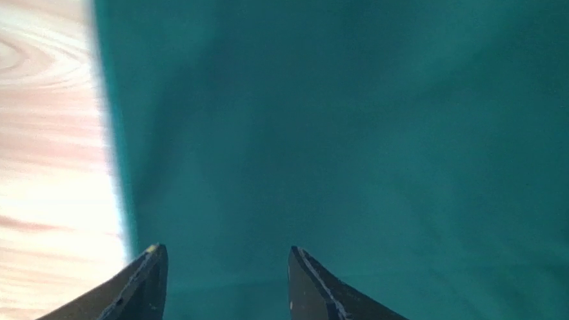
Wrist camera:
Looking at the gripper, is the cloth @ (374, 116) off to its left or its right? Pretty sure it's right.
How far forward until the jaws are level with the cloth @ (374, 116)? Roughly 15.9 centimeters.
